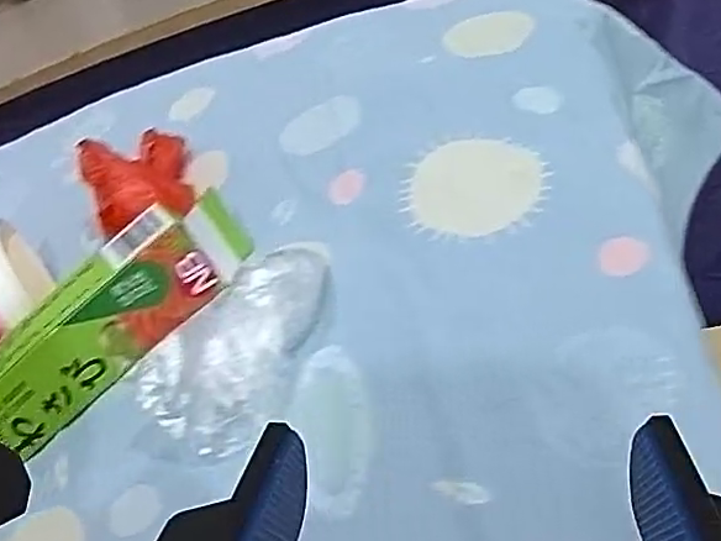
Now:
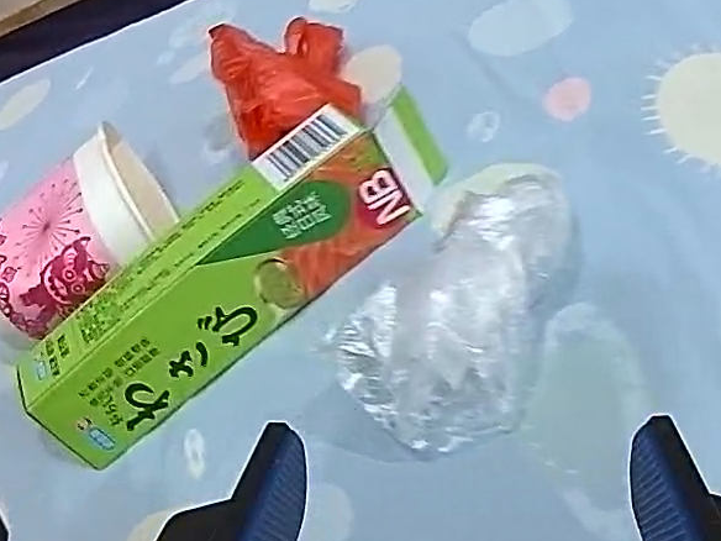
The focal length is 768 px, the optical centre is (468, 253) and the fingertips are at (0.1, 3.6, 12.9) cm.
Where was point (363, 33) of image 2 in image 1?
[204, 140]
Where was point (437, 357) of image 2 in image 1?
[214, 386]
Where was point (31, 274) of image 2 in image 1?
out of view
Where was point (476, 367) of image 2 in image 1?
[240, 393]
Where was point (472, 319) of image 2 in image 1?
[239, 359]
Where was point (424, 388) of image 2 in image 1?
[206, 409]
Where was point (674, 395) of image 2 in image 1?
[390, 412]
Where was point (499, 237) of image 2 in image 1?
[259, 297]
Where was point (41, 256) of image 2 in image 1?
out of view
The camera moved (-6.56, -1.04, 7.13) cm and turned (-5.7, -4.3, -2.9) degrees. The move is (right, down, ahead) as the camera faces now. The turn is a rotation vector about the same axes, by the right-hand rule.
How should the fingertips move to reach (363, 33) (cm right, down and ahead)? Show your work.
In image 1: (204, 140)
Lens distortion: too large to triangulate
Estimated depth ≈ 35.3 cm
Right of the camera ≈ -5.0 cm
Down from the camera ≈ -10.4 cm
Offset = (right, down, depth) − fingertips = (-5.0, -10.4, 35.3) − (0.1, 3.6, 12.9) = (-5.1, -14.0, 22.4) cm
Between the fingers? no
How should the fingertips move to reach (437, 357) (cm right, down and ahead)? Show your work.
In image 1: (214, 386)
Lens distortion: too large to triangulate
Estimated depth ≈ 20.3 cm
Right of the camera = (x − centre x) × depth / focal length = (437 − 468) × 20.3 / 768 = -0.8 cm
Down from the camera = (y − centre y) × depth / focal length = (357 − 253) × 20.3 / 768 = 2.7 cm
Offset = (right, down, depth) − fingertips = (-0.8, 2.7, 20.3) − (0.1, 3.6, 12.9) = (-0.9, -0.9, 7.4) cm
Between the fingers? no
